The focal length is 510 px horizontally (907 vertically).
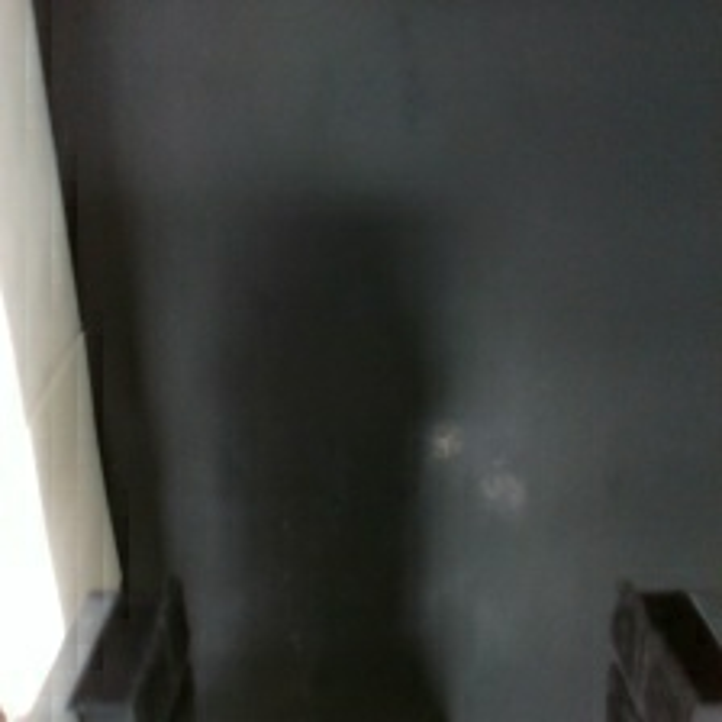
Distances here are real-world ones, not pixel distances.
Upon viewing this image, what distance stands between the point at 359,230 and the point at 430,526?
2.45 inches

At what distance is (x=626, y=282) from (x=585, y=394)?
0.022 m

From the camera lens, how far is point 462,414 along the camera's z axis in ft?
0.514

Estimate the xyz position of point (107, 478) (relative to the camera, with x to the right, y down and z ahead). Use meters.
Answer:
(-0.079, 0.021, 0.156)

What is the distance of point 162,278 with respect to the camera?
5.53 inches

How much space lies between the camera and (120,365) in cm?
14.6

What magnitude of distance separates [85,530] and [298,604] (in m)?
0.066

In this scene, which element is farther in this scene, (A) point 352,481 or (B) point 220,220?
(A) point 352,481

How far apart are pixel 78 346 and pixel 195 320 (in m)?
0.032

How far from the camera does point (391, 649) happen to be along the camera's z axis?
180 millimetres

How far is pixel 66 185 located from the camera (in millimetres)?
133

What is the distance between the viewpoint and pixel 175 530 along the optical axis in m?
0.162

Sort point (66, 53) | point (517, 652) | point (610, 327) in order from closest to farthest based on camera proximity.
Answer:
point (66, 53) < point (610, 327) < point (517, 652)

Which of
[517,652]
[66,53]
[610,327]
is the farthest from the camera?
[517,652]

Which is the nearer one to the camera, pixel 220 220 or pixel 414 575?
pixel 220 220

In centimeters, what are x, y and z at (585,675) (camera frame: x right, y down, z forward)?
(8.0, 6.6, 18.8)

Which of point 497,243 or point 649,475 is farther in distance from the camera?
point 649,475

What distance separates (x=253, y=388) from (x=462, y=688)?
0.100 m

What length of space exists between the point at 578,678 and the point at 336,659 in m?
0.089

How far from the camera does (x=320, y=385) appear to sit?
15.1 cm

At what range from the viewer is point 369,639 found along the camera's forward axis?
17.8 centimetres

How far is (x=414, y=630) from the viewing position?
17.8 cm

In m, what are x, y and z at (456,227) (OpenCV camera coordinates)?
(0.025, -0.020, 0.141)
